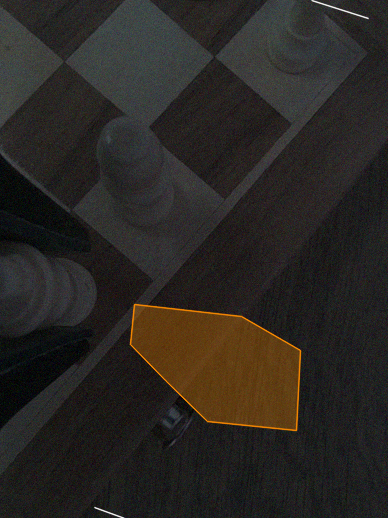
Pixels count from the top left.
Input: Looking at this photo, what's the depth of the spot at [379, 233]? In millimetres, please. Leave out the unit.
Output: 146
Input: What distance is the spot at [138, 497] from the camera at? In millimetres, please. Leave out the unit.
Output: 130
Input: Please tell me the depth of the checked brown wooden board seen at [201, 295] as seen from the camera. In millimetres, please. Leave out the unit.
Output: 115
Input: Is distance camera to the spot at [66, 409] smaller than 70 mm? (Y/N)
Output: N
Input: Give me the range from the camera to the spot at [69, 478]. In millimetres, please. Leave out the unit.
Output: 107
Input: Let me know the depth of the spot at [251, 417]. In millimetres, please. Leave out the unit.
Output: 135
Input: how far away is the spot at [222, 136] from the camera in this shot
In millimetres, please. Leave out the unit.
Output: 121
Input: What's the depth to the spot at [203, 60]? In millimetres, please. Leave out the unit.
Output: 123
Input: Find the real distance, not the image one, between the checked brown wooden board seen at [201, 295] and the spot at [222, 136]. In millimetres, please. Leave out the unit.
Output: 46
